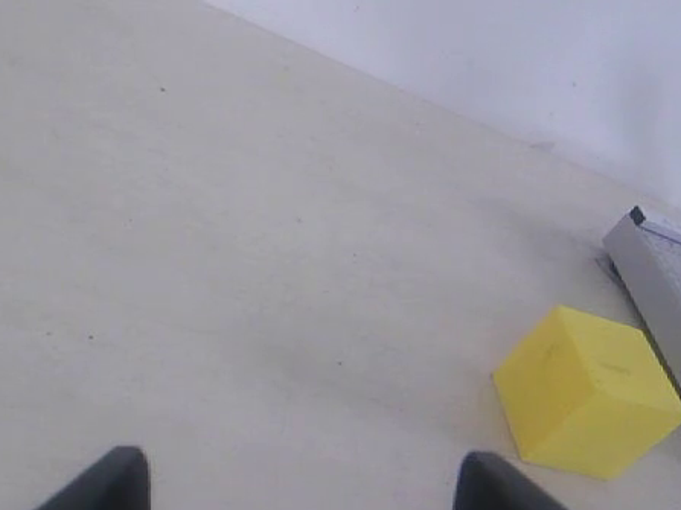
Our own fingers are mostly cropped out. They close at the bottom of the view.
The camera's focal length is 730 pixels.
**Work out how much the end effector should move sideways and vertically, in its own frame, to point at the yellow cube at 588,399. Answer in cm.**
right 13.8 cm; down 8.4 cm

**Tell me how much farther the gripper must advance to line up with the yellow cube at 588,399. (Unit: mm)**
approx. 214 mm

